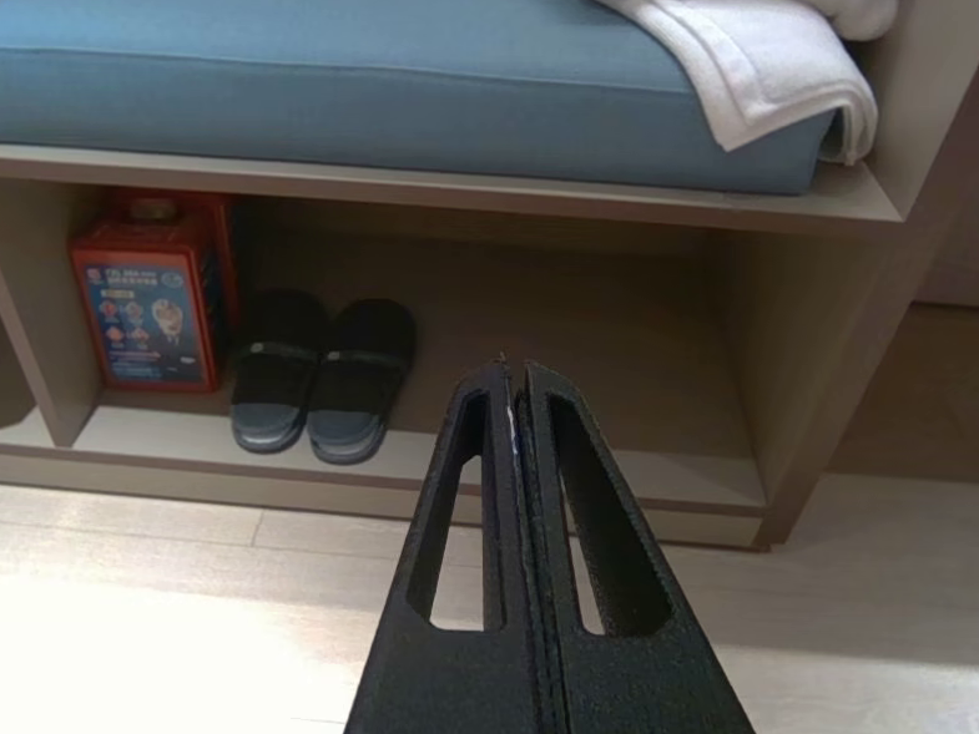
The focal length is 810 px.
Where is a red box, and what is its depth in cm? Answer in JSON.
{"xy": [149, 269], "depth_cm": 87.3}
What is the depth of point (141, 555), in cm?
90.0
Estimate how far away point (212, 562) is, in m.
0.895
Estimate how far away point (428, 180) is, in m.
0.668
